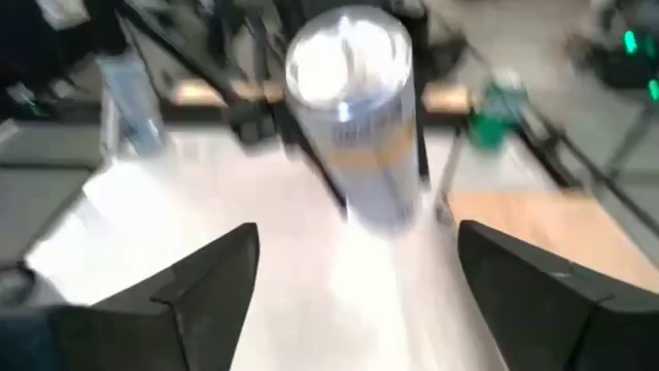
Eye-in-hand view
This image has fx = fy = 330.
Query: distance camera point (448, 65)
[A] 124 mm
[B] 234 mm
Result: [B]
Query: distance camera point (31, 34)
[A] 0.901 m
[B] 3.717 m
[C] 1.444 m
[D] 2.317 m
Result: [D]
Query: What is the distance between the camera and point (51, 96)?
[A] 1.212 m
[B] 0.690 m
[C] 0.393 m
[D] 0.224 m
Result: [B]
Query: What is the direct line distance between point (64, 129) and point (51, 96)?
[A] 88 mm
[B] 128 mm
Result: [B]
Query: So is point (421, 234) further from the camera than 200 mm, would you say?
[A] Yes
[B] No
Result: [A]
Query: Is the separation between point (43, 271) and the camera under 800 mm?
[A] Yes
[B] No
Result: [A]
